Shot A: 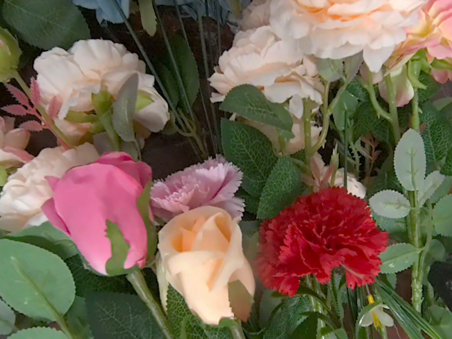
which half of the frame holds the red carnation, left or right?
right
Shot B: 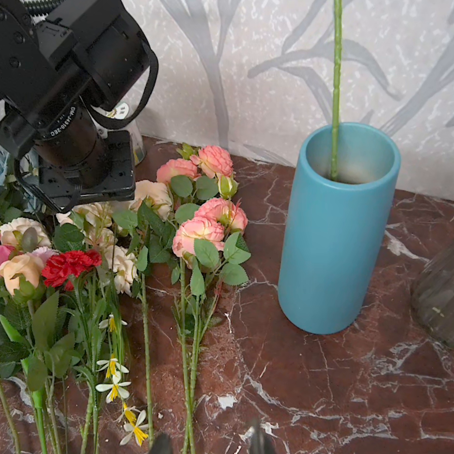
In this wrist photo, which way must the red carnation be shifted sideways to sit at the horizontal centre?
right
